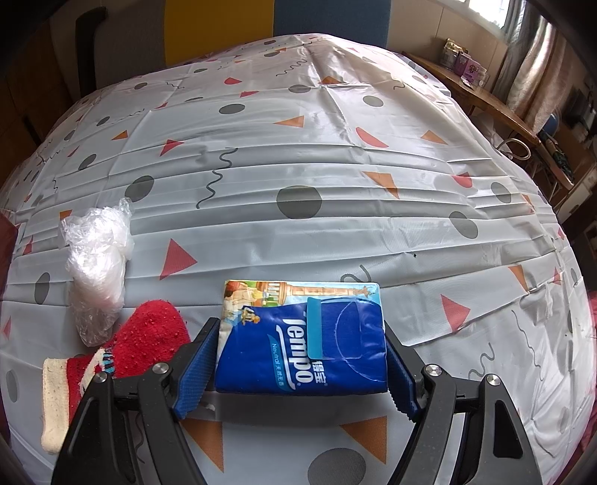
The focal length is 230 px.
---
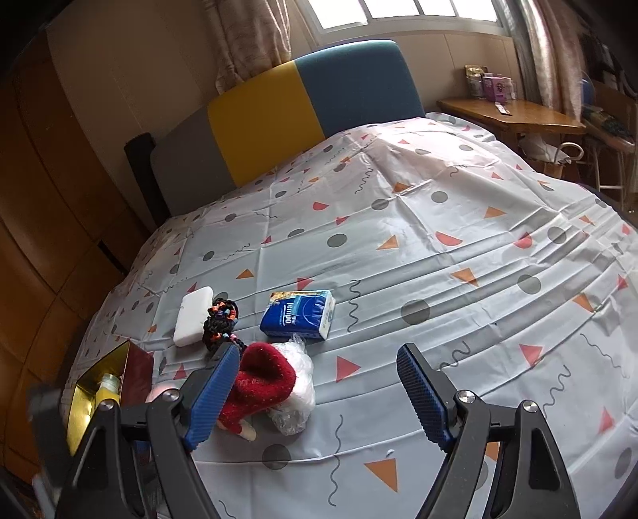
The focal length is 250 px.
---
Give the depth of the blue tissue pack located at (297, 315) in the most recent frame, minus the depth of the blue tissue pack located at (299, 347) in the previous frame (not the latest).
16.9 centimetres.
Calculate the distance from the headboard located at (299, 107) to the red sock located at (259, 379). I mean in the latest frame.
83.7 centimetres.
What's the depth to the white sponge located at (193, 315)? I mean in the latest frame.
32.4 centimetres.
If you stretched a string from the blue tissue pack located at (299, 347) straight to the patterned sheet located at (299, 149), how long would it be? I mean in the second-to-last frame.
16.0 centimetres.
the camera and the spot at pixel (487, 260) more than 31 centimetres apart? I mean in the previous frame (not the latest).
No.
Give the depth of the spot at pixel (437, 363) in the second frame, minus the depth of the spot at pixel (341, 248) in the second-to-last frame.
5.2 centimetres.
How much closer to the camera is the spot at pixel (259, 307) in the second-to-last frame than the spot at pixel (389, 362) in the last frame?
11.5 centimetres.
